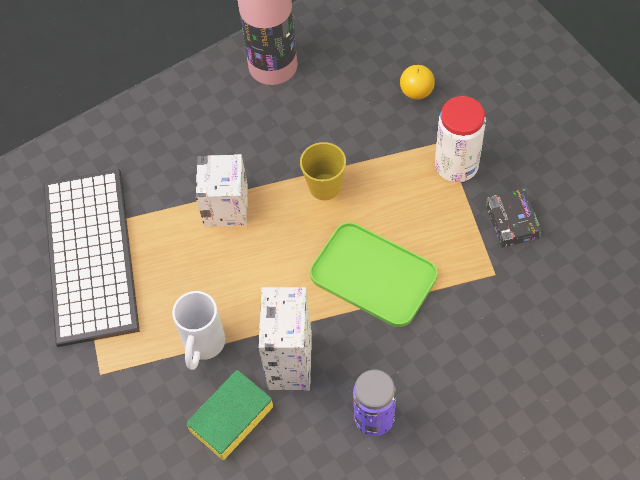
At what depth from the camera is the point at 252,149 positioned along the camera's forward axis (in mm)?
1862

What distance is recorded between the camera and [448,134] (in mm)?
1698

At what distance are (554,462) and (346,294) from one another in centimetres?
40.6

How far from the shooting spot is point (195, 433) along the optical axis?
5.247ft

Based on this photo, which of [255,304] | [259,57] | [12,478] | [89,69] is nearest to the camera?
[12,478]

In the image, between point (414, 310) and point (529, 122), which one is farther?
point (529, 122)

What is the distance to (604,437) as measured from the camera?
1596 millimetres

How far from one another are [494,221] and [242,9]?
0.536m

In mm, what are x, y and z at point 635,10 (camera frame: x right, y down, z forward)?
(875, -637, 3013)

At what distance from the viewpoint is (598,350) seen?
166.1cm

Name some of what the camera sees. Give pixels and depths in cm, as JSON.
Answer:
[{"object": "box", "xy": [285, 338], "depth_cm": 151.0}, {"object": "jar", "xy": [374, 402], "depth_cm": 150.3}]

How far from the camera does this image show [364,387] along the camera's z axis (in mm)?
1514

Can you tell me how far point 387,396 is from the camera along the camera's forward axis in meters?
1.506

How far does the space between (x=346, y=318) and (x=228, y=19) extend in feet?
5.165

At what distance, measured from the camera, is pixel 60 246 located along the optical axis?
176.5 cm

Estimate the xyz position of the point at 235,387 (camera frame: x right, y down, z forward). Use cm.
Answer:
(-12.6, 22.0, 162.0)

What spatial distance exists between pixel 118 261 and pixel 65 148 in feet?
0.854

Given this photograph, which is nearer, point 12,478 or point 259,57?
point 12,478
